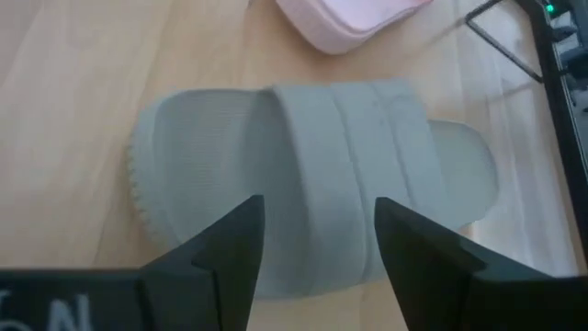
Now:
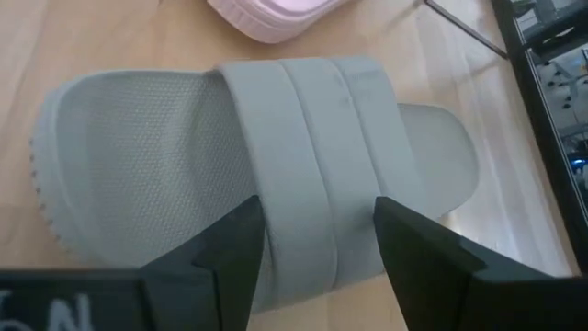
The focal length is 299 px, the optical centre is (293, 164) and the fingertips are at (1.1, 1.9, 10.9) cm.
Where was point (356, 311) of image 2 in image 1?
[385, 299]
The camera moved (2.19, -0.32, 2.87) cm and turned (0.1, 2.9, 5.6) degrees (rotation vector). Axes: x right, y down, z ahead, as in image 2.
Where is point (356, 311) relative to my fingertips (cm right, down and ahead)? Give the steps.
Same point in image 1: (385, 299)
Lens distortion: small
Corrected for the turn = (385, 299) rotated by (-0.1, -2.9, -5.6) degrees = (381, 289)
Disparity in x = 381 - 356 = 25 px
Pixels from centre = 381 - 293 = 88 px
Depth = (focal length * move right - pixels from centre * move ahead) / disparity = (299 * 2.19 - 88 * 2.87) / 25 = (654.81 - 252.56) / 25 = 402.25 / 25 = 16.1 cm
Right of the camera = (x - centre x) * depth / focal length = (356 - 293) * 16.1 / 299 = 3.4 cm
Down from the camera = (y - centre y) * depth / focal length = (311 - 164) * 16.1 / 299 = 7.9 cm
From the fingertips = (right, down, depth) - fingertips = (3.4, 7.9, 16.1) - (1.1, 1.9, 10.9) = (2.3, 6.0, 5.2) cm
Between the fingers? no
